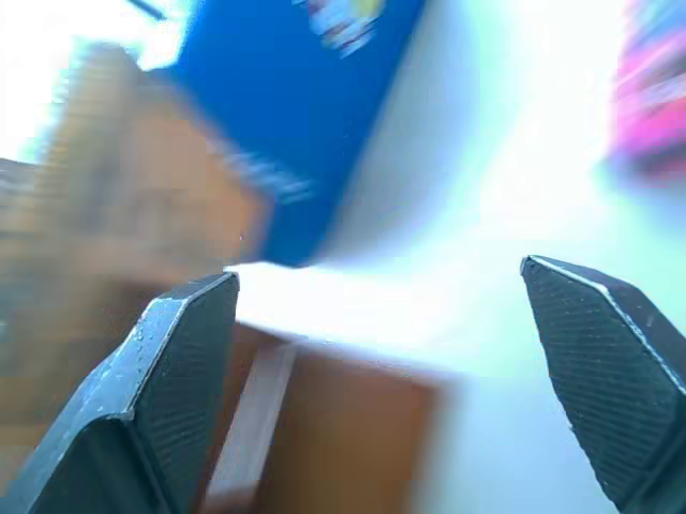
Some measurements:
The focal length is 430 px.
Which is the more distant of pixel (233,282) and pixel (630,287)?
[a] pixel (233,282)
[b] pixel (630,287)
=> a
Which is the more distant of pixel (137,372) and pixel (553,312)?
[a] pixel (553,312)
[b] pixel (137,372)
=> a
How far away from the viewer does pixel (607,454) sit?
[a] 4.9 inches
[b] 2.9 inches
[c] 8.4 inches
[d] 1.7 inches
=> b
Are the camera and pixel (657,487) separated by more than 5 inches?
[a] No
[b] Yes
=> a
